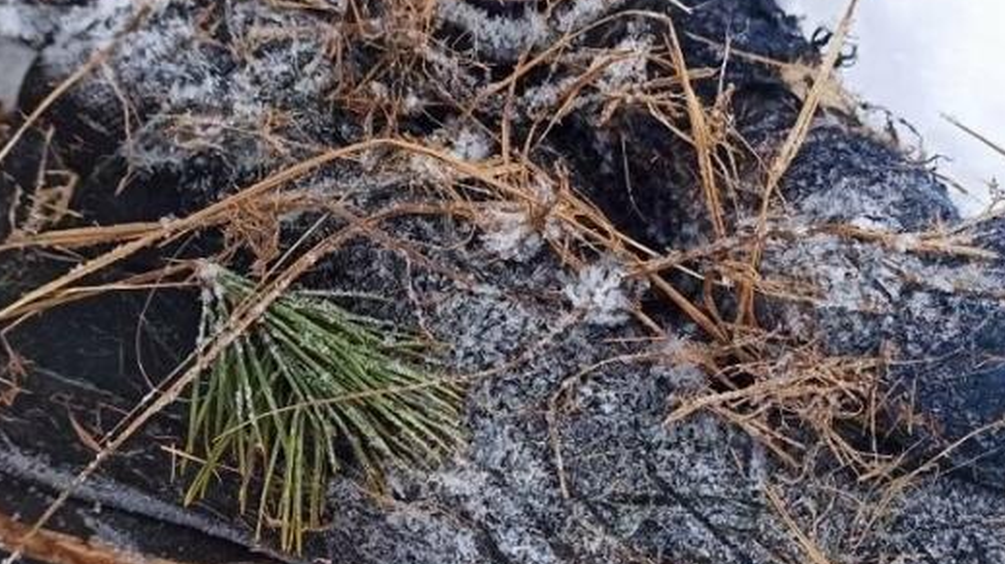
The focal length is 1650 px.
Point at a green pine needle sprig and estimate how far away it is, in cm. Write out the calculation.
Location: (309, 404)
Endpoints: (191, 398), (460, 411)
Size in pixels = √((460 - 191)² + (411 - 398)²) = 269 px
Physical size ≈ 5.8 cm
Depth = focal length × physical size / size in pixels = 1650 × 5.8 / 269 = 35.6 cm
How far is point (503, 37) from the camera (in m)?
0.377
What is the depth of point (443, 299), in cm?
36.0
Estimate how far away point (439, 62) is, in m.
0.370
